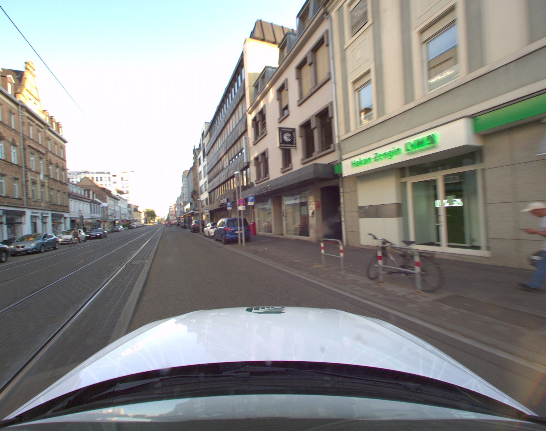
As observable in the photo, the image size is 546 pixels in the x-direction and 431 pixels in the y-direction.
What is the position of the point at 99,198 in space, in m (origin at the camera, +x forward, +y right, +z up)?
(65.74, -50.05, 4.79)

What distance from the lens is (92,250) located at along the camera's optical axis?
14.1m

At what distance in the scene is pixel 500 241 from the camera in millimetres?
6123

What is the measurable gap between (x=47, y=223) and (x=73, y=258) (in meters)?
30.3

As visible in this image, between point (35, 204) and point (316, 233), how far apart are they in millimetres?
36530

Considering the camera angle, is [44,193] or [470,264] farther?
[44,193]

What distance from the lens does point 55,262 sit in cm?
990

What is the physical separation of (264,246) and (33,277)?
9.00 meters

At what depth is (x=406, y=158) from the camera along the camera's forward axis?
7.53 m

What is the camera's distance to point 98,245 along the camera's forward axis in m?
17.9

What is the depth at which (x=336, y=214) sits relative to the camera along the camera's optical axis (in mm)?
13797

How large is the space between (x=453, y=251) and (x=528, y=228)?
3270 mm

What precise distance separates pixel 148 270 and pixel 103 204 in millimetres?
73984

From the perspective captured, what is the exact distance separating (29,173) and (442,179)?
135 feet

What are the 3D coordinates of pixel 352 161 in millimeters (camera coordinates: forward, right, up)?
(9458, 3061, 2082)

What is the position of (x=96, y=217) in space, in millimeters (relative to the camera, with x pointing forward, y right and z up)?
(50955, -39523, -576)

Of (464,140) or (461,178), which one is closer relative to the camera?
(464,140)

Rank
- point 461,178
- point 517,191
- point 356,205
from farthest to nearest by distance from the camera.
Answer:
point 356,205 > point 461,178 > point 517,191

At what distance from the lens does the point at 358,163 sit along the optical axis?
9.12m

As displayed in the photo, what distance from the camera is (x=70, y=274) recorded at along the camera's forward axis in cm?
739

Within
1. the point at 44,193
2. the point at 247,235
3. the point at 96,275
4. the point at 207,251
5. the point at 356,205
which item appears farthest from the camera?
the point at 44,193

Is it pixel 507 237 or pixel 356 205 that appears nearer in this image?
pixel 507 237

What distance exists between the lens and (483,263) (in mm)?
6281
